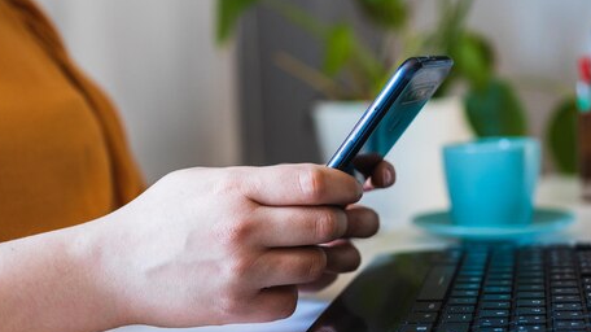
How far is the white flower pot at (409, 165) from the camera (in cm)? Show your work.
Endpoints: (316, 136), (473, 136)
Physical size ≈ 19.9 cm
Size in the image = 473 - 316 = 157 px
Focal length ≈ 930 px
Depth = focal length * physical size / size in the image = 930 * 19.9 / 157 = 117.9 cm
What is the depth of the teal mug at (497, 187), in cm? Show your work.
Endpoints: (443, 168), (540, 168)
Physical size ≈ 9.6 cm
Size in the image = 540 - 443 = 97 px
Depth = focal length * physical size / size in the image = 930 * 9.6 / 97 = 92.0 cm
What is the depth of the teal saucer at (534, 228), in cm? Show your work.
Endpoints: (414, 226), (575, 220)
Physical size ≈ 15.6 cm
Size in the image = sqrt((575 - 414)^2 + (226 - 220)^2) = 161 px
Depth = focal length * physical size / size in the image = 930 * 15.6 / 161 = 90.1 cm
